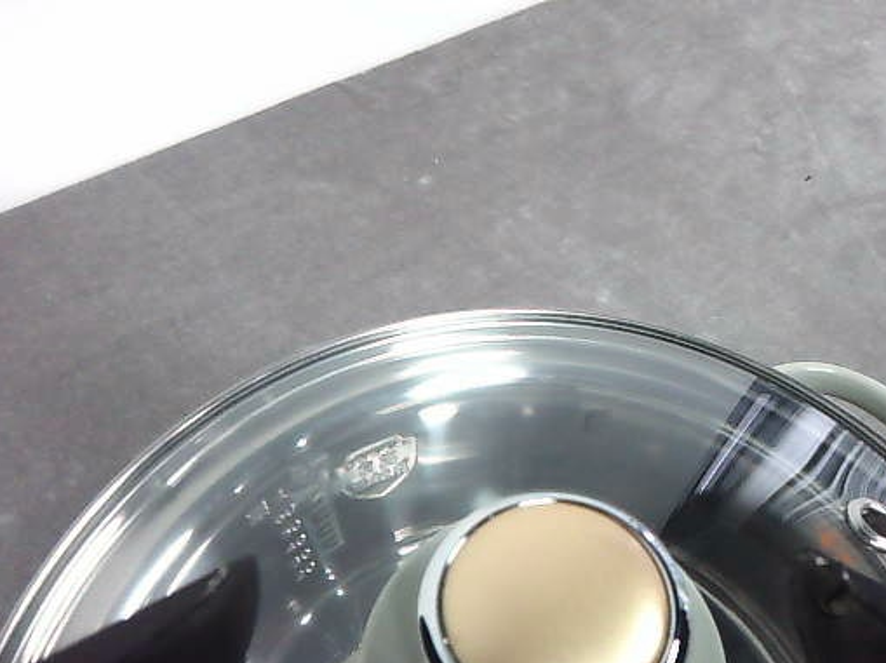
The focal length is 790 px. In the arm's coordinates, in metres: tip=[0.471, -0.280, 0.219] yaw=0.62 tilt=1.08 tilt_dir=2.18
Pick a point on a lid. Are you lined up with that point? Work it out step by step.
Lid: pixel (354, 451)
Spot straight below the gripper: (527, 601)
Error right in the picture ~ -0.050 m
Error up in the picture ~ 0.080 m
Picture right, in the arm's axes = (cos(yaw), sin(yaw)) = (cos(0.62), sin(0.62)) = (0.814, 0.581)
Picture up, in the arm's axes = (-sin(yaw), cos(yaw)) = (-0.581, 0.814)
Move = error right * picture right + error up * picture up = -0.050 * (0.814, 0.581) + 0.080 * (-0.581, 0.814) = (-0.087, 0.036) m
Target = tip + move = (0.471, -0.280) + (-0.087, 0.036) = (0.384, -0.244) m
Length of the move = sqrt((-0.087)**2 + 0.036**2) = 0.094 m
Lined up (within 0.02 m)? 0.094 >= 0.02, so no
